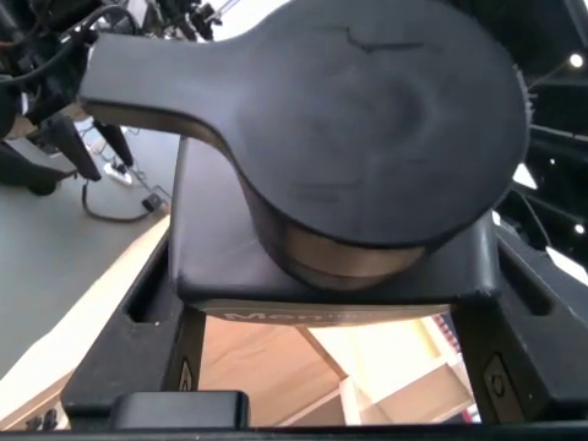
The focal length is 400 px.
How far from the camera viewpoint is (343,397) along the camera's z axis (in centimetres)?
68.2

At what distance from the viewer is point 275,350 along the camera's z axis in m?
0.700

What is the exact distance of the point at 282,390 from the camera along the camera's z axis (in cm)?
72.2

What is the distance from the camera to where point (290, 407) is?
0.732m

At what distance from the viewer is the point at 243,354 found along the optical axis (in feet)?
2.310

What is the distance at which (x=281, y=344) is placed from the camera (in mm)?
696

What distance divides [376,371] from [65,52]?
0.706 meters

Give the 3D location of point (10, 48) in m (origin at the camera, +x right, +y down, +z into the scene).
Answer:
(-0.295, -0.179, 0.404)

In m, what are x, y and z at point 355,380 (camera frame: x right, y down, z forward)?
(0.108, 0.282, 0.709)

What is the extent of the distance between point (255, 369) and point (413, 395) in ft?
0.926

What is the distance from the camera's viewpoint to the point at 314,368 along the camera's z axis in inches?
27.83

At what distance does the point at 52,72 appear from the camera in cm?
41.1

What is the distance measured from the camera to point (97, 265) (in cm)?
209.8

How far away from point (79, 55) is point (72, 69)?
0.055ft

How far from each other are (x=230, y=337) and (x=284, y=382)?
0.426ft

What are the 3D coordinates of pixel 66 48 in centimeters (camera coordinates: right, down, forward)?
(-24.0, -18.2, 41.3)
